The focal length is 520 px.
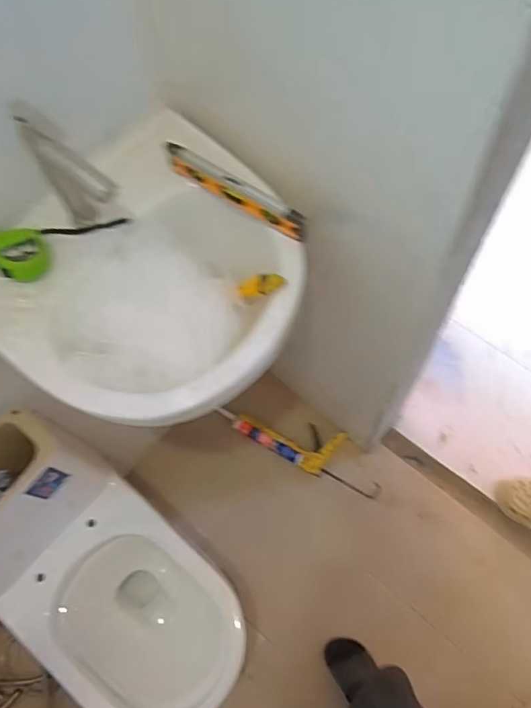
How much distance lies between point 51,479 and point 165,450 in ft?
1.733

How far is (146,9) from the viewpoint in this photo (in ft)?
2.249

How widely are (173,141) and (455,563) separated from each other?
1.141 metres

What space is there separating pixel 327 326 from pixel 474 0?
0.512 meters

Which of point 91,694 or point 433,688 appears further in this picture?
point 433,688

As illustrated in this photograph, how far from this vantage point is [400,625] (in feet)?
3.922

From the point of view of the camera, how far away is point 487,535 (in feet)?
4.163

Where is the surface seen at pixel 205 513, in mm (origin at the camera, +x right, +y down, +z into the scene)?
(-155, 423, 1314)

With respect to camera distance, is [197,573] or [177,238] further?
[197,573]

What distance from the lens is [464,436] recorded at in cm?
136.6

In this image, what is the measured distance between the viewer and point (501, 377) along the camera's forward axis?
55.16 inches

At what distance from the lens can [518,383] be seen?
1.389m

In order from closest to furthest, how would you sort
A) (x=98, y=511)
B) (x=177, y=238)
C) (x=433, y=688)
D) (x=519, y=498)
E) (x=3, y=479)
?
(x=177, y=238) < (x=3, y=479) < (x=98, y=511) < (x=433, y=688) < (x=519, y=498)

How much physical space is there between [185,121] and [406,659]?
1.226m

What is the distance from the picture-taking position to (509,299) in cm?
154.5

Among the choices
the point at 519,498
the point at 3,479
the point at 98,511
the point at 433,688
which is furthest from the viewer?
the point at 519,498

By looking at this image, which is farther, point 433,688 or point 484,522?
point 484,522

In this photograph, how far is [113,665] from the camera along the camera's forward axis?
0.928 m

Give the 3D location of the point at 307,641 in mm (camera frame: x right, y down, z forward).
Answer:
(105, 720, 1191)

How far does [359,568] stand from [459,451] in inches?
16.53

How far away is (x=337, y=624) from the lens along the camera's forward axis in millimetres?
1201

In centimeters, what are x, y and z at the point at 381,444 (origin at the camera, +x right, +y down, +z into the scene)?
(32.2, 25.6, 138.8)

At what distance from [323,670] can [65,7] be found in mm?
1306
